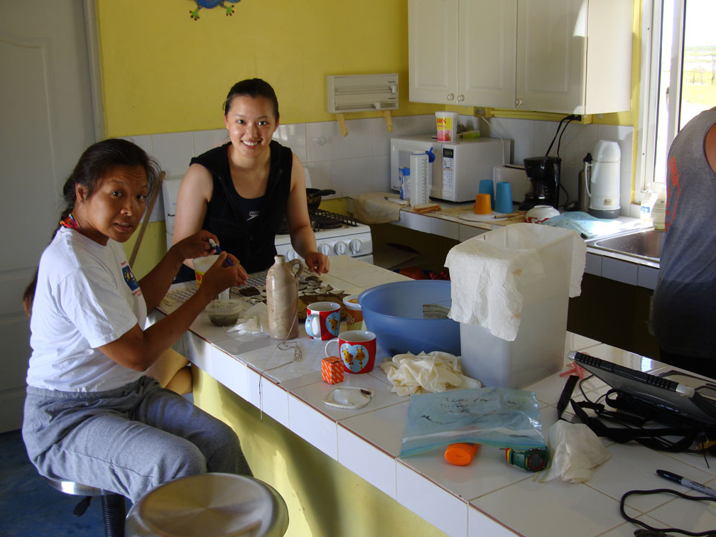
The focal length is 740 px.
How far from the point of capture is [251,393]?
1.89 metres

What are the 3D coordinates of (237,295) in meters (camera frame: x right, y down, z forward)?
(-0.40, 0.09, 2.44)

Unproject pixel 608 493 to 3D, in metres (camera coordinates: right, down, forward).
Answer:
(0.43, 0.39, 1.28)

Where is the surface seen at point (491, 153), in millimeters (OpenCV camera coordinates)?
(769, -659, 4287)

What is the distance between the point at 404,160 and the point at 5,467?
2697 mm

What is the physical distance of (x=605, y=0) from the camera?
3.40m

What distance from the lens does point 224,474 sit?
1.56 metres

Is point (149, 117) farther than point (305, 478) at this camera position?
Yes

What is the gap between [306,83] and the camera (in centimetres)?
422

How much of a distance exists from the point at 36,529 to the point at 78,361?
1.36 metres

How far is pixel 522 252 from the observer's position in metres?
1.59

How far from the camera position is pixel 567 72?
11.5 ft

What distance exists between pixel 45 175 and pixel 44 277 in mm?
1960

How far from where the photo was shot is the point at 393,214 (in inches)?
163

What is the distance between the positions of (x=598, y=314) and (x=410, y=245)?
1446mm

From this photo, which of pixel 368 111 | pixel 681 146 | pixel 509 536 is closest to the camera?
pixel 509 536

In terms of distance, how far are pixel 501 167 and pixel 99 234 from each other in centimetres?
275

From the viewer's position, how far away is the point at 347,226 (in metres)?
3.91

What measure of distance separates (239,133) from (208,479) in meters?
1.33

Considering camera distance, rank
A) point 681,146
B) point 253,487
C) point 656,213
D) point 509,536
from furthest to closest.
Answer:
point 656,213, point 681,146, point 253,487, point 509,536

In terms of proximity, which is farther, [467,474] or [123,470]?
[123,470]

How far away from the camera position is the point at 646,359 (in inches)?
73.4

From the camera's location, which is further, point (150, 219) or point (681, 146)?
point (150, 219)
